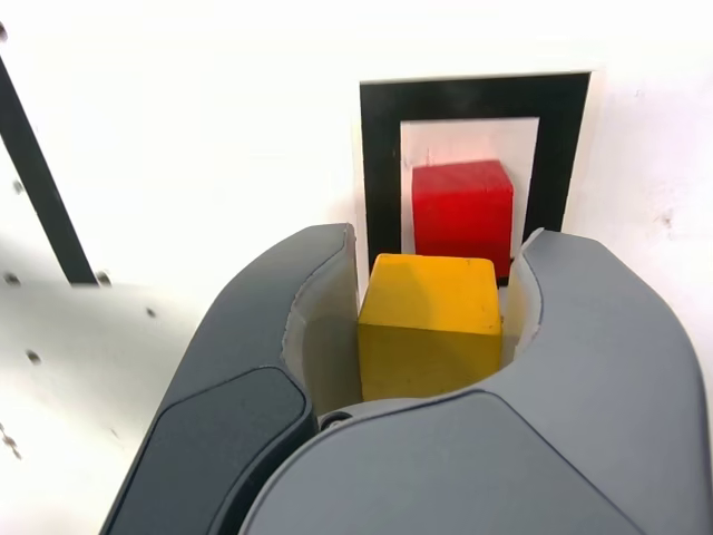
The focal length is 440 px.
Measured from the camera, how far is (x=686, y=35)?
0.171 m

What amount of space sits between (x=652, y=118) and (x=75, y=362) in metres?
0.374

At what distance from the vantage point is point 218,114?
208mm

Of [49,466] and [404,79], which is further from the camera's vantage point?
[49,466]

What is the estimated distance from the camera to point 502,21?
17.5cm

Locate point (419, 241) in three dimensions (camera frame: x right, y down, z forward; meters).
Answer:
(0.028, -0.011, 0.183)

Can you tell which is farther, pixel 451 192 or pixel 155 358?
pixel 155 358

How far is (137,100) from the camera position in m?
0.209

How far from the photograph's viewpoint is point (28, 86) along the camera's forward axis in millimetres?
212

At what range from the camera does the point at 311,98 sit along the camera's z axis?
0.653 feet

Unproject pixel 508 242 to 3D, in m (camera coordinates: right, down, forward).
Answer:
(0.064, -0.011, 0.178)

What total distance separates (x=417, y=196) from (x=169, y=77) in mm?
129

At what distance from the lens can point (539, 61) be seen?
0.181 metres

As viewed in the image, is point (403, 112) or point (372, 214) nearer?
point (403, 112)

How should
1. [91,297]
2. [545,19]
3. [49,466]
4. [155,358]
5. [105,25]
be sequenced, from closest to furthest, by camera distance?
[545,19] < [105,25] < [91,297] < [155,358] < [49,466]

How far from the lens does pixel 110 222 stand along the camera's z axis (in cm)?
24.5

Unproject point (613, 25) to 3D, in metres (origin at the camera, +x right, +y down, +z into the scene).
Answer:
(0.104, -0.097, 0.172)

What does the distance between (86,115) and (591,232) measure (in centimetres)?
25.9

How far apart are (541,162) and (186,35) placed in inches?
6.73

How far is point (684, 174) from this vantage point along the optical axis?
196 millimetres

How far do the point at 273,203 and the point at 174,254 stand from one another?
71mm

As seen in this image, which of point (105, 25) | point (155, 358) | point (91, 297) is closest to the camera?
point (105, 25)

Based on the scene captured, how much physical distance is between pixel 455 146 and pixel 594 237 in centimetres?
8.5
